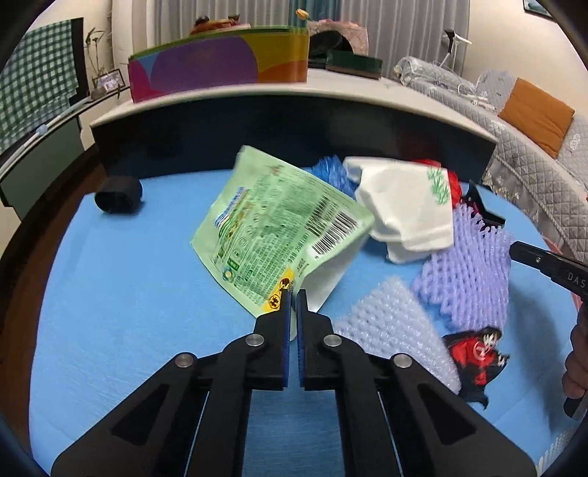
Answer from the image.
Seen from the camera, which is farther off, point 276,87 or point 300,426?
Point 276,87, I'd say.
What's the distance to point 266,75 from the camera position (millimetres)?
209 mm, roughly.
What is the distance between the camera and the green snack pouch (millimetres)? Not visible? Then just say skip.
I'd estimate 129 mm.
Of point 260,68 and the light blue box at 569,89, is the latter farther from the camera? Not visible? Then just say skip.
skip
Point to a blue table, then give the depth in millimetres. Not visible? Then just say skip.
110,294, 138 mm
Give the 3D distance separating point 298,423 and the black roll at 118,195. Report lengths in millimetres. Not visible? Then just say skip.
Estimated: 260 mm.
